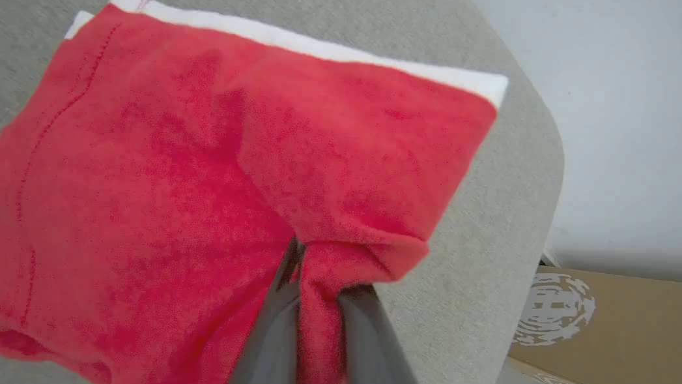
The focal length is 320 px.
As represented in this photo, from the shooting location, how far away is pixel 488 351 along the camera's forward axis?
0.839 ft

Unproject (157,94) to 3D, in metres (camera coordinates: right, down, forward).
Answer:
(-0.080, -0.042, 0.140)

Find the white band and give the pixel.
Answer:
[310, 47]

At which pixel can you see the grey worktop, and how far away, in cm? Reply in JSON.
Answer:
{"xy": [505, 214], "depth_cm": 30.9}

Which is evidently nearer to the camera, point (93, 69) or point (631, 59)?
point (93, 69)

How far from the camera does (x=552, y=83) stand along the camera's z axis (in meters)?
0.48

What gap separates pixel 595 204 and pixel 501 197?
43.8cm

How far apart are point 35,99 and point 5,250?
71 millimetres

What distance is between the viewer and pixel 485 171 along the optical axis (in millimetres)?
304

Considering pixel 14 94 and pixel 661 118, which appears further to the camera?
pixel 661 118

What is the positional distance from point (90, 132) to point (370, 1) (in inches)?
8.94

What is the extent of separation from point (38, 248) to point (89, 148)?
0.159 ft

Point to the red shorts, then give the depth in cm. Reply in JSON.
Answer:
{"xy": [167, 180], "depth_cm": 13.1}

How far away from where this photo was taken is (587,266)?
2.476ft

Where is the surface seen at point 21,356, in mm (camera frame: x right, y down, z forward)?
(-142, 72, 123)

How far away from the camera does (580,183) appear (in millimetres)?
590

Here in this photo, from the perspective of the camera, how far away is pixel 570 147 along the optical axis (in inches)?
21.35

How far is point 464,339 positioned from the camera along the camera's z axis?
245 millimetres

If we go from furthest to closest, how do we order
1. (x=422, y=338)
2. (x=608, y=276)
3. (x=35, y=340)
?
(x=608, y=276), (x=422, y=338), (x=35, y=340)

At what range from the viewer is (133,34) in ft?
0.50
